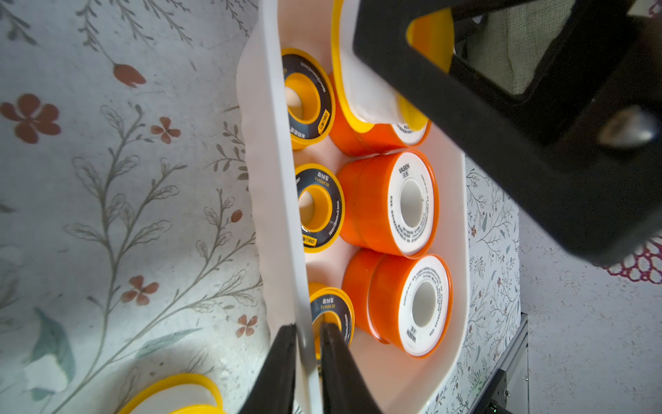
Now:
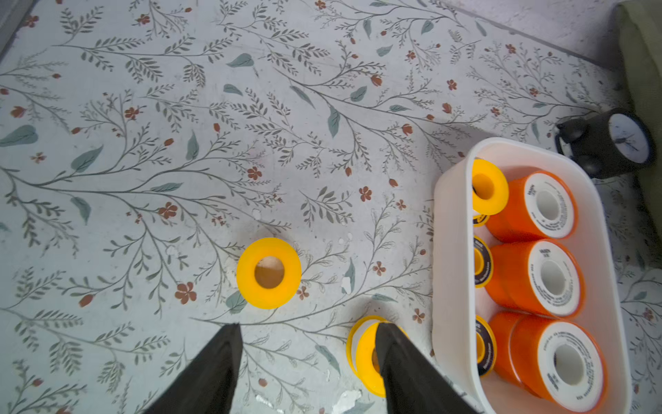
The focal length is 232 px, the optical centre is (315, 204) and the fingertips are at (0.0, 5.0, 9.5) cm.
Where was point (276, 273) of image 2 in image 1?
out of view
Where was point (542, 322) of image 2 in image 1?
[403, 267]
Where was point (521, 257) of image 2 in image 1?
[380, 184]
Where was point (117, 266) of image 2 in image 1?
out of view
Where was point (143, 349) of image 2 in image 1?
out of view
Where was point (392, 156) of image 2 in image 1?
out of view
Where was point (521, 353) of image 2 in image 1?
[380, 310]
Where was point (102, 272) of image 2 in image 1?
out of view
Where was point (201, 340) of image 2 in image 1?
out of view
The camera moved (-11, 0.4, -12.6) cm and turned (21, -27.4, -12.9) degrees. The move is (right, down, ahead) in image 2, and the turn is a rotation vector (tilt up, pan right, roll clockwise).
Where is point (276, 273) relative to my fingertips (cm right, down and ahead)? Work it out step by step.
In image 1: out of view, so can't triangulate
Depth by eye ≈ 22.9 cm
Right of the camera ≈ -3.9 cm
Down from the camera ≈ 6.4 cm
From the fingertips = (right, down, depth) - fingertips = (-3.9, 6.4, 22.9) - (0.0, 5.0, 9.5) = (-3.9, 1.4, 13.4) cm
Would the fingertips close on that exact spot? no
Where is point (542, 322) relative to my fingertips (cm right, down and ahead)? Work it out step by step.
In image 1: (403, 267)
Lens distortion: small
Without the rotation = (403, 267) rotated by (-21, 27.4, 12.9) degrees = (585, 488)
Shift in y = 488 - 322 = 166 px
Pixels from centre = 488 - 204 = 284 px
Depth = (focal length · move down - pixels from centre · move ahead) / shift = (232 · 0.4 - 284 · (-12.6)) / 166 = (92.8 - (-3578.4)) / 166 = 3671.2 / 166 = 22.1 cm
Right of the camera ≈ 21.8 cm
Down from the camera ≈ 10.5 cm
From the fingertips = (right, down, depth) - fingertips = (21.8, 10.5, 22.1) - (0.0, 5.0, 9.5) = (21.8, 5.5, 12.6) cm
Would the fingertips close on that exact spot? no
